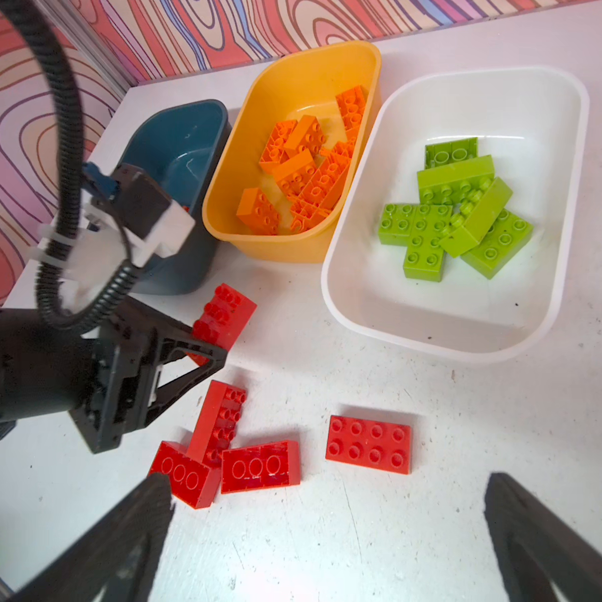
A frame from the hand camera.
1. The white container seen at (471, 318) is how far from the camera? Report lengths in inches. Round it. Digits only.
11
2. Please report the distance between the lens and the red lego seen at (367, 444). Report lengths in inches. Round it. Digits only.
10
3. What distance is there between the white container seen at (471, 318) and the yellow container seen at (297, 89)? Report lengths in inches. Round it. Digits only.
14
